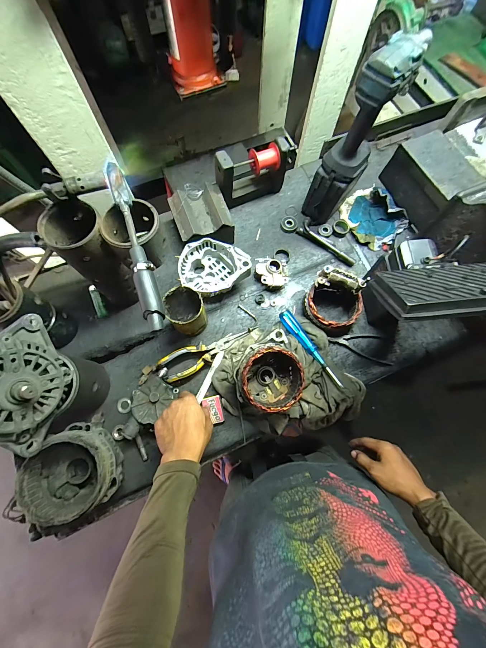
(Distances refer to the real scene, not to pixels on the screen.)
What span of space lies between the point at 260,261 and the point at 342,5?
0.548 m

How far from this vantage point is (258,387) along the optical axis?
53.0 cm

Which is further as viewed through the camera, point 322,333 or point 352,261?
point 352,261

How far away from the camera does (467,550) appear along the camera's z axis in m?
0.370

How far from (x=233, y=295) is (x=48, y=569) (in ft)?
5.043

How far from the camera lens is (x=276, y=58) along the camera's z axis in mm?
865

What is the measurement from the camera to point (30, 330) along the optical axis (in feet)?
1.303

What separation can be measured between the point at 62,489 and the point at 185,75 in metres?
0.933

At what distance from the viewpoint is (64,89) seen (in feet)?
1.590

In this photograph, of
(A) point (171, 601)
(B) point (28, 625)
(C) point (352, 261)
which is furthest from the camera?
(B) point (28, 625)

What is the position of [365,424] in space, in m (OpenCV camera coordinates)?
(0.640, 0.525, 1.404)

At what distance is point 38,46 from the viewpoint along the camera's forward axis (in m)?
0.426

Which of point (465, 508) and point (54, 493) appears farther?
point (465, 508)

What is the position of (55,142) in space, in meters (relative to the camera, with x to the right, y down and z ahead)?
(-0.389, -0.377, 0.557)

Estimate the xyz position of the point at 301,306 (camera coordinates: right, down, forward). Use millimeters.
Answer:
(138, -41, 629)

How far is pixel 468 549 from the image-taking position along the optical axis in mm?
369

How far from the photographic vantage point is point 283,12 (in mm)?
765

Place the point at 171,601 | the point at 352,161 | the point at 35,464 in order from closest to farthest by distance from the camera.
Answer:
the point at 171,601, the point at 35,464, the point at 352,161

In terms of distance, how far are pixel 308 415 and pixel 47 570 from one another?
149.2 centimetres

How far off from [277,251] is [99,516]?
67.2cm

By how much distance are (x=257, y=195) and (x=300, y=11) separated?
59.4cm

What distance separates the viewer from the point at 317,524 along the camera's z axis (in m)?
0.323

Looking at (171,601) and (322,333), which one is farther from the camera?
(322,333)
